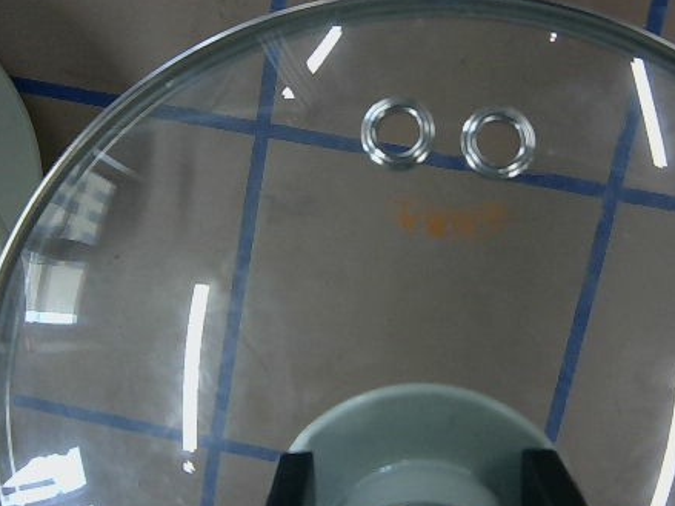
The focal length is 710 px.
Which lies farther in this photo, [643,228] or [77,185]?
[643,228]

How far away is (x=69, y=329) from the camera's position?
0.233 m

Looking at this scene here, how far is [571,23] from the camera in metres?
0.203

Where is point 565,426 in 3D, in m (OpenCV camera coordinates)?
(0.150, 0.115, 0.468)

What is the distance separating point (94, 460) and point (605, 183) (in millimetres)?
337

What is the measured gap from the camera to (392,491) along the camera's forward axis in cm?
14.7

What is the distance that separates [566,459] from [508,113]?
0.275 m

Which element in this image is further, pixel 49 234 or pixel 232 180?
pixel 232 180

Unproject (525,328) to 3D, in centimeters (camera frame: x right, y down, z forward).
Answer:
(12.7, 5.1, 47.8)

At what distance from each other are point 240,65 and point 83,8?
1.041ft

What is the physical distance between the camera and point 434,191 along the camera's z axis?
1.518 ft

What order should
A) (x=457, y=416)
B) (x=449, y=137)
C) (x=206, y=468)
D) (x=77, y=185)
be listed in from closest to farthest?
(x=457, y=416) < (x=77, y=185) < (x=449, y=137) < (x=206, y=468)

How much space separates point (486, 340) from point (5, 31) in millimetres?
390

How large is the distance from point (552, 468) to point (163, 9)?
41.7cm

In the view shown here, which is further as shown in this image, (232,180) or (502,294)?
(502,294)

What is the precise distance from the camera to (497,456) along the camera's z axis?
0.156 metres

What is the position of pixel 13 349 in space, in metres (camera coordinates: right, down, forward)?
(-0.098, 0.029, 0.222)

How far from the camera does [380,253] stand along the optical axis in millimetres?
464

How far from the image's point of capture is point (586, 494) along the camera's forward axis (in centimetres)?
44.3

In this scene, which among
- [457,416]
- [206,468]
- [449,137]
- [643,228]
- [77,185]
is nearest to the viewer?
[457,416]

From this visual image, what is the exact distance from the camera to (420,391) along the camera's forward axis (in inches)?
6.80

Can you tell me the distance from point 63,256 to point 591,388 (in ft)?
1.236

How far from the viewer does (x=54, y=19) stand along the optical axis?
482mm
